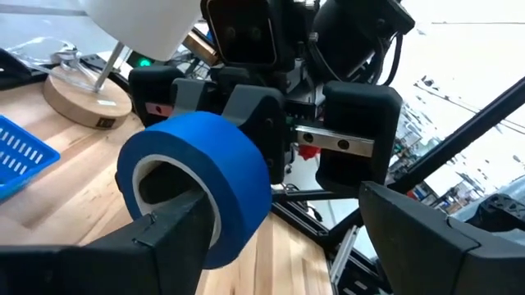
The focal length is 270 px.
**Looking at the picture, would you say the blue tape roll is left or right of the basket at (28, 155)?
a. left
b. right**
b.

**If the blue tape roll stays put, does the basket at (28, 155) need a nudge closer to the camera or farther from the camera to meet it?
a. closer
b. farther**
a.

